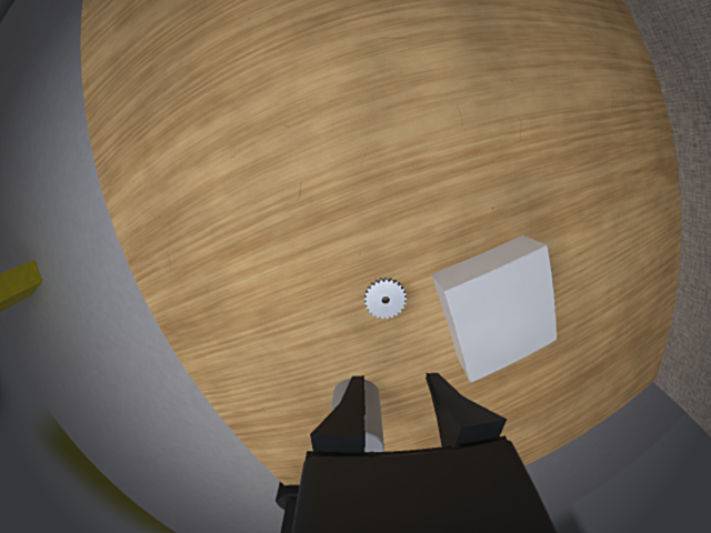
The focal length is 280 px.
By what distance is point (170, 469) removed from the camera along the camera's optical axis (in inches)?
65.35

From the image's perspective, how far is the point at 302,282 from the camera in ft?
0.761

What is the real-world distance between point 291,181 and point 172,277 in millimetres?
150

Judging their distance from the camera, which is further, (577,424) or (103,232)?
(103,232)

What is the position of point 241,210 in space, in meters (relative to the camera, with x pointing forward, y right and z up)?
(0.215, -0.093, 0.046)

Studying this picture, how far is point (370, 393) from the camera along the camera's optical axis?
0.242 m

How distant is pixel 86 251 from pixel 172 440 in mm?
1459

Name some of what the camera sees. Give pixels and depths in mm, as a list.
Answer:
- gear [382, 291]: 226 mm
- box [499, 305]: 194 mm

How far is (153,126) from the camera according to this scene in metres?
0.190

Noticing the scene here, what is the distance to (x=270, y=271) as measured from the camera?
229 millimetres

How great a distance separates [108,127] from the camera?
18.6 cm

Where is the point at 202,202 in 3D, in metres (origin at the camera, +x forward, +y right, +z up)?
(0.212, -0.131, 0.055)

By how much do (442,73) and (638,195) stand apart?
0.270 meters

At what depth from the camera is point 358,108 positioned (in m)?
0.192

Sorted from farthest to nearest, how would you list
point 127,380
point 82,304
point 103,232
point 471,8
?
point 127,380 > point 82,304 > point 103,232 > point 471,8

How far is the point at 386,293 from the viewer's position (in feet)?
0.743

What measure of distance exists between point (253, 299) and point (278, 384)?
97 mm

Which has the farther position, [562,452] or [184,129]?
[562,452]
